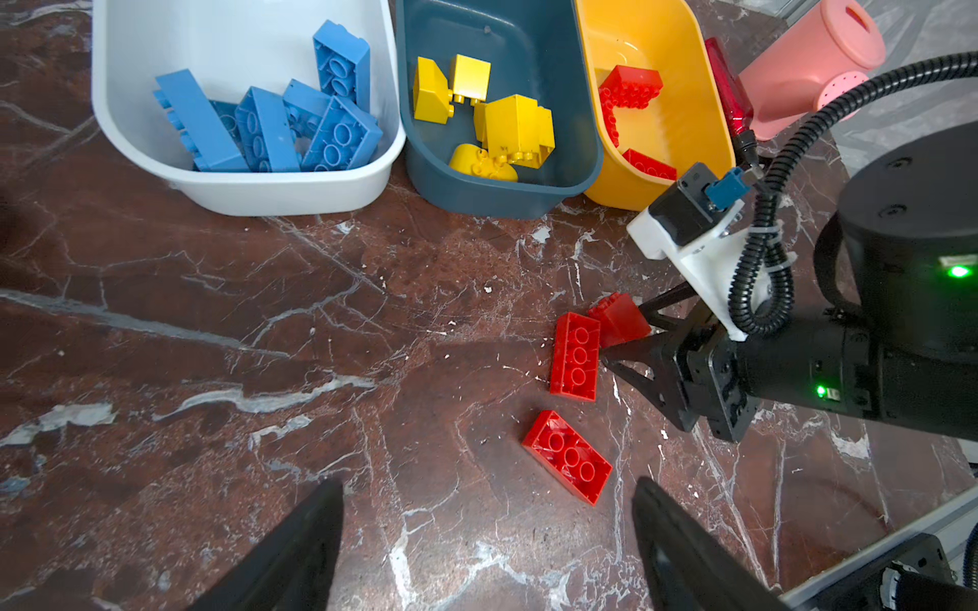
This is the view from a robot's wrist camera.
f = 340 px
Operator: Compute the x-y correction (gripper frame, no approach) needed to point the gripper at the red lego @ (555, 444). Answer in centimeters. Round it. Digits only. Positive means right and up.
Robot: [+5, -12]
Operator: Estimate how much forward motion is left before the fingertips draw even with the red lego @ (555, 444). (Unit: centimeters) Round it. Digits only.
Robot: 13
